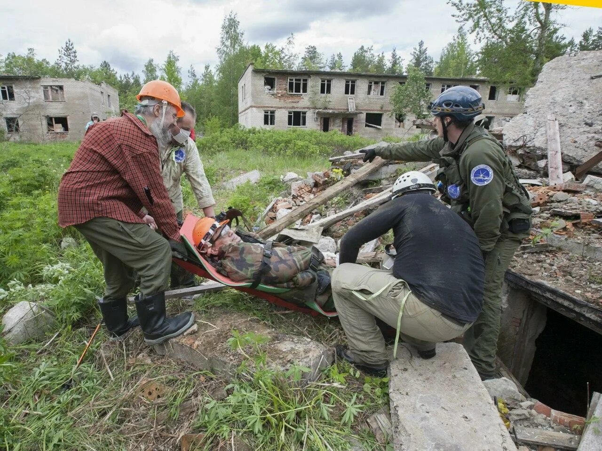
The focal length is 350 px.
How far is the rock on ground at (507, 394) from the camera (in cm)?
262.3
